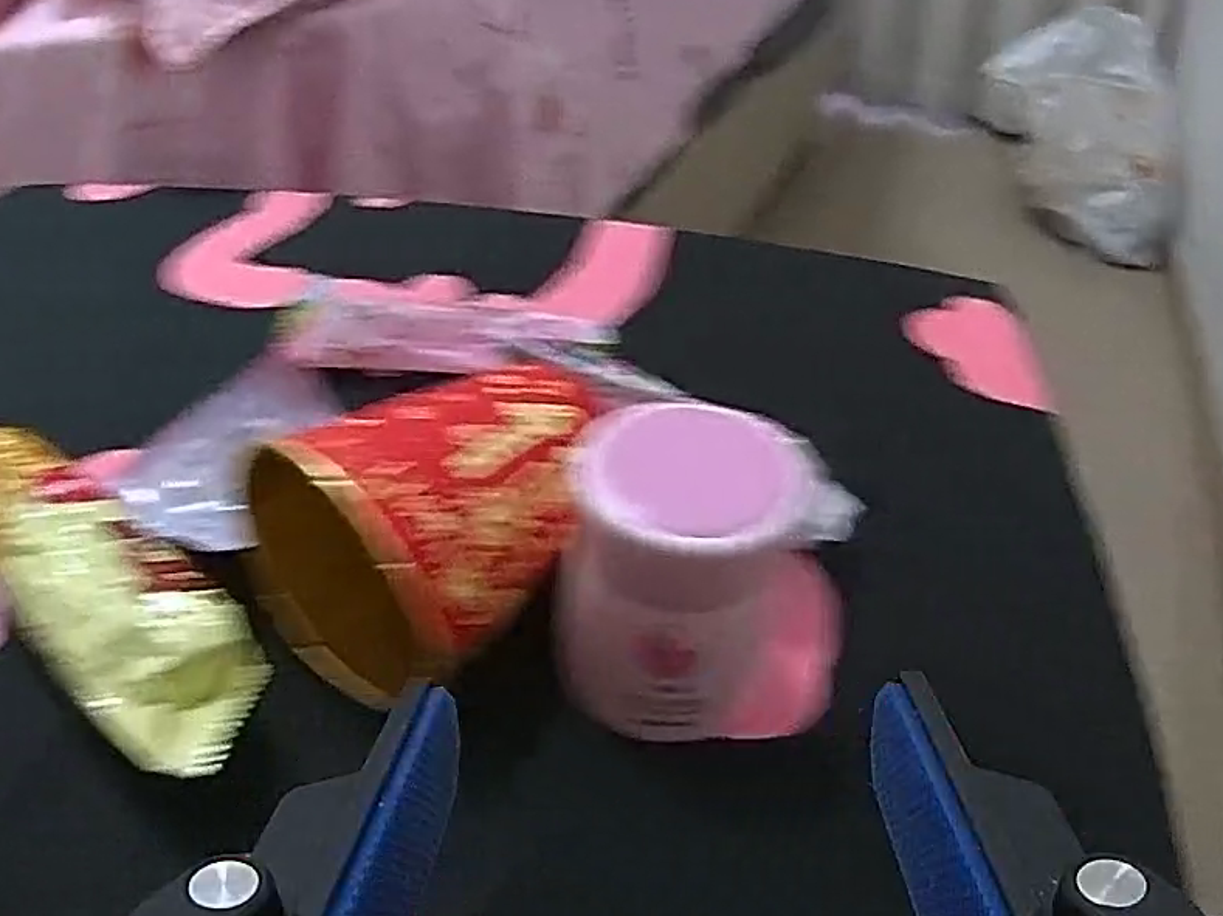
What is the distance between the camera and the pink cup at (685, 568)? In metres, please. 0.192 m
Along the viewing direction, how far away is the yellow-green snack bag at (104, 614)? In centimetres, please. 19.8 cm
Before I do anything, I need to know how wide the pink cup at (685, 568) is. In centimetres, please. 4.2 cm
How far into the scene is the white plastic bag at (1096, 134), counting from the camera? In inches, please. 58.8 in
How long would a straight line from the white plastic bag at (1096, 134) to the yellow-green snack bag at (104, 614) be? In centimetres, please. 168.7 cm
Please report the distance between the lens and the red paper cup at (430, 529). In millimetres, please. 199 mm
